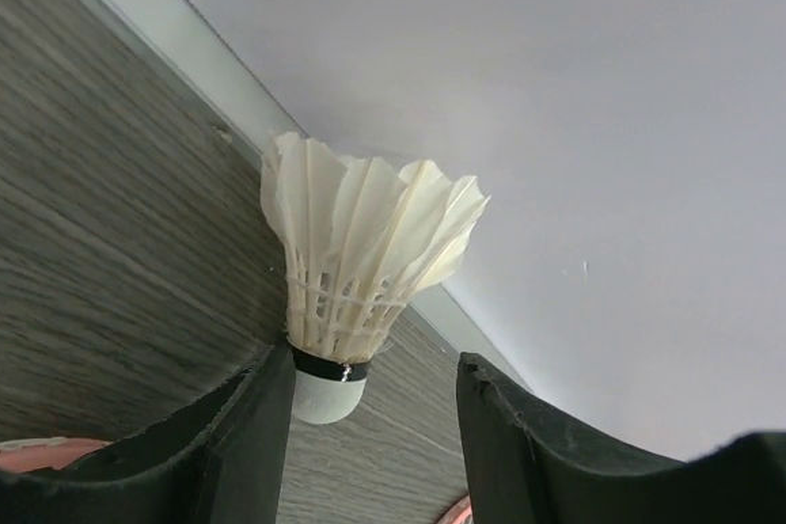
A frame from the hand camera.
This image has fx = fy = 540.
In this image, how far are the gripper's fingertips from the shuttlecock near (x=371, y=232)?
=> 4.0 cm
